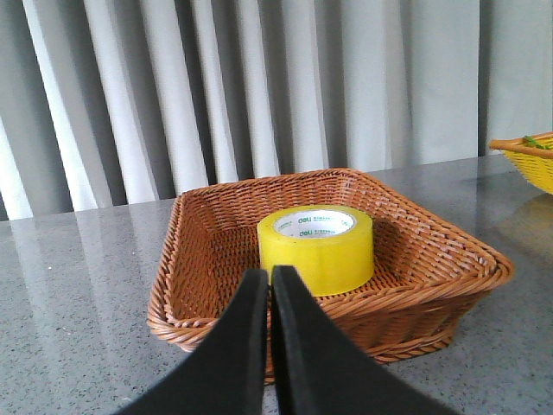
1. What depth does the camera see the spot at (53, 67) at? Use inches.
~26.6 inches
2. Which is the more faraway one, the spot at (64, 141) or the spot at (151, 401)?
The spot at (64, 141)
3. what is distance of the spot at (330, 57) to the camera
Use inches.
~29.4 inches
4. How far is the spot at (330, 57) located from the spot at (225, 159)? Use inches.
~10.3 inches
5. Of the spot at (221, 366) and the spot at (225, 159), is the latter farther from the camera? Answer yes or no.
Yes
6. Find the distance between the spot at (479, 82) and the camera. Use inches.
~29.9 inches
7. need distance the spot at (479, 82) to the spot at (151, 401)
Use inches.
~32.5 inches
